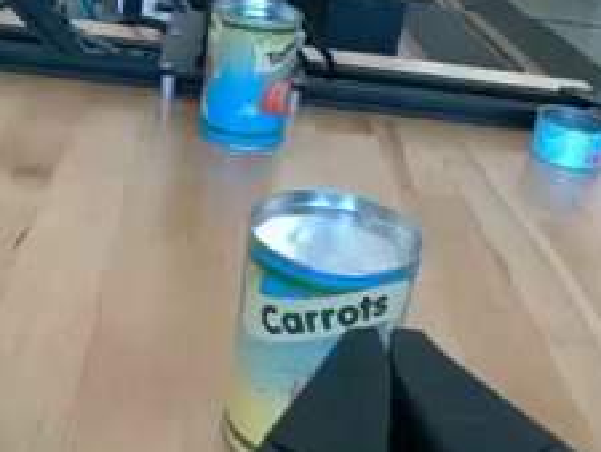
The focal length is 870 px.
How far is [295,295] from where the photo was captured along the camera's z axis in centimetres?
30.9

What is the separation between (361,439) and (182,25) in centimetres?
72.6

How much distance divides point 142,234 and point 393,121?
317mm

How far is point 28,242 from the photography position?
0.482m

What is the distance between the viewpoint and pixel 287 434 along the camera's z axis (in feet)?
0.250

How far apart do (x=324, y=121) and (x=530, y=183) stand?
0.583ft

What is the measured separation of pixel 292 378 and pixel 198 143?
355 mm

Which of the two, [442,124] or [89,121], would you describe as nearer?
[89,121]

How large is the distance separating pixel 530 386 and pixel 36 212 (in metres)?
0.298

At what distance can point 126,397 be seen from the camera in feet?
1.233

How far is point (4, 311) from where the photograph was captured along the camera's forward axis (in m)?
0.420

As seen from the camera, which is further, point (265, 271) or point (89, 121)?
point (89, 121)

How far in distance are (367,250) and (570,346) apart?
195mm

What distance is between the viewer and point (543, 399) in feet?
1.375

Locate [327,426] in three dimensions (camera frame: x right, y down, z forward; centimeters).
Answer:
(0.2, 1.8, 7.8)

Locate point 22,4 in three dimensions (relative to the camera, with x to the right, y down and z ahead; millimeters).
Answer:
(-229, -182, 713)

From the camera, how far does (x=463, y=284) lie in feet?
1.675

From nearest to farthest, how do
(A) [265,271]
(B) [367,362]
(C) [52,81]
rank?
(B) [367,362], (A) [265,271], (C) [52,81]

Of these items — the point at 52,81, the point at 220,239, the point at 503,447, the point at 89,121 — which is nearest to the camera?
the point at 503,447

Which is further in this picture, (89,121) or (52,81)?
(52,81)

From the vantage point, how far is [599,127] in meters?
0.723

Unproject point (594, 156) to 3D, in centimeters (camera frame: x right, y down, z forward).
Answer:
(24.2, -5.7, 71.4)

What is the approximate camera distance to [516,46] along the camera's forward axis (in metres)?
4.371
